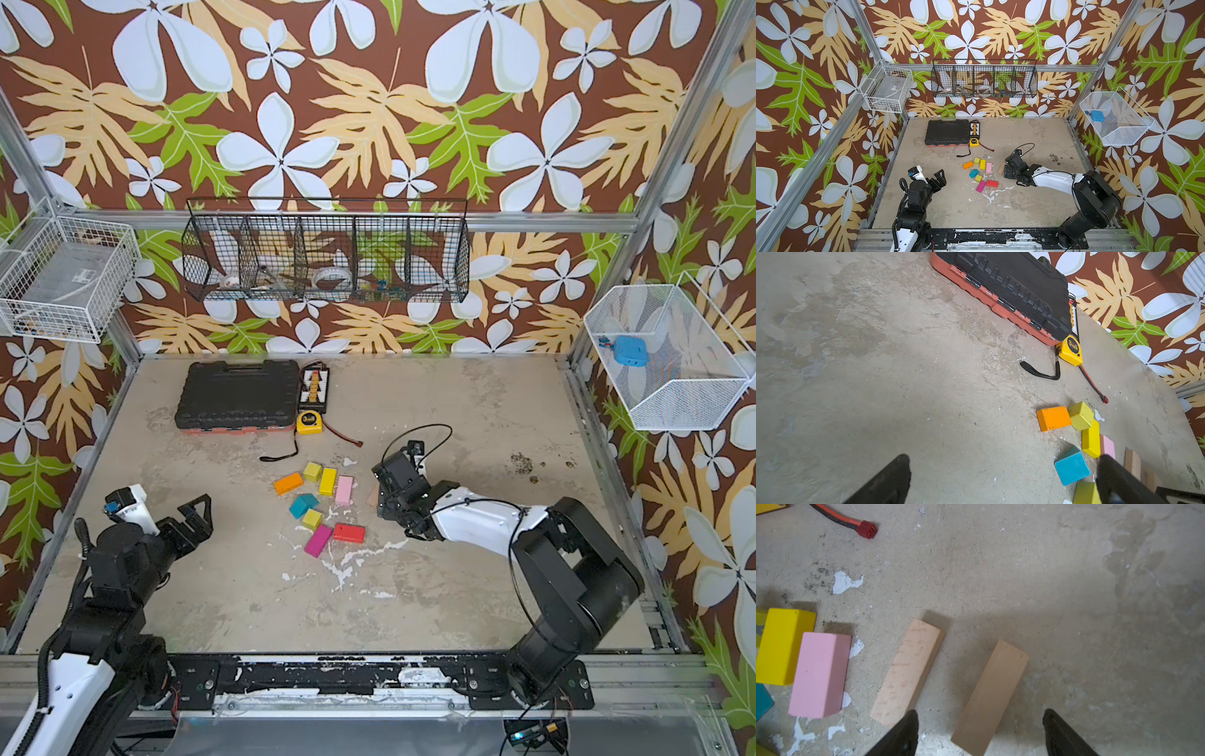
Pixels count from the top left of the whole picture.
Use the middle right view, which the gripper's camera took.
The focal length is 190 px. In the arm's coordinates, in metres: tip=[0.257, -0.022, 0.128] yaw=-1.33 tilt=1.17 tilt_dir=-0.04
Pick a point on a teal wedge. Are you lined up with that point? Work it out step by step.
Teal wedge: pixel (1072, 467)
Spot straight below the gripper: (929, 485)
Error right in the picture: about 0.183 m
Error up in the picture: about 0.024 m
Picture right, in the arm's axes = (cos(yaw), sin(yaw)) = (cos(-1.33), sin(-1.33)) = (0.238, -0.971)
Picture up, in the arm's axes = (-sin(yaw), cos(yaw)) = (0.971, 0.238)
Move = error right * picture right + error up * picture up = 0.183 * (0.238, -0.971) + 0.024 * (0.971, 0.238) = (0.067, -0.172) m
Goal = tip + move = (0.257, -0.022) + (0.067, -0.172) = (0.324, -0.194) m
Length of the move = sqrt(0.067^2 + (-0.172)^2) = 0.185 m
Lined up (within 0.02 m)? 0.185 >= 0.02, so no
